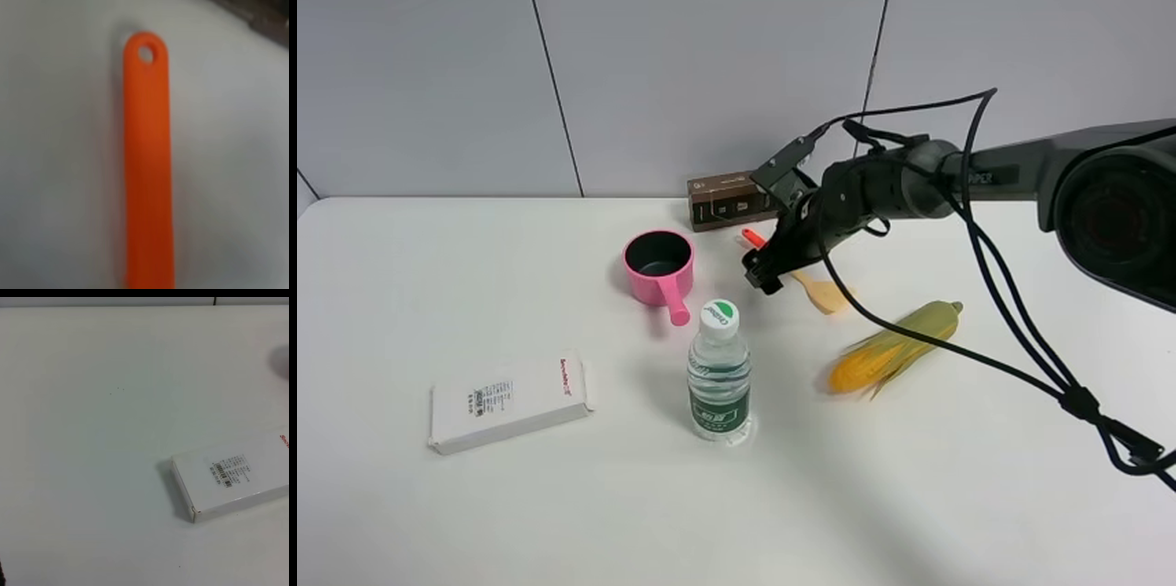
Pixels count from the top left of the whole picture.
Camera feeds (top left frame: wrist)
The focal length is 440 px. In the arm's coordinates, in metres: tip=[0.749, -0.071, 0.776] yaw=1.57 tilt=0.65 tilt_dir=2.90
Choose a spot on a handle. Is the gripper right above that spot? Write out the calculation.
Handle: pixel (148, 170)
Where the gripper would land: (132, 277)
Error right in the image ≈ 0.004 m
Error up in the image ≈ 0.031 m
Image right, in the arm's axes = (cos(yaw), sin(yaw)) = (cos(1.57), sin(1.57)) = (0.001, 1.000)
Image up, in the arm's axes = (-sin(yaw), cos(yaw)) = (-1.000, 0.001)
Move = error right × image right + error up × image up = 0.004 × (0.001, 1.000) + 0.031 × (-1.000, 0.001) = (-0.031, 0.004) m
Goal = tip + move = (0.749, -0.071) + (-0.031, 0.004) = (0.718, -0.067) m
Length of the move = √((-0.031)² + 0.004²) = 0.031 m
Lined up (within 0.02 m)? 0.031 ≥ 0.02, so no
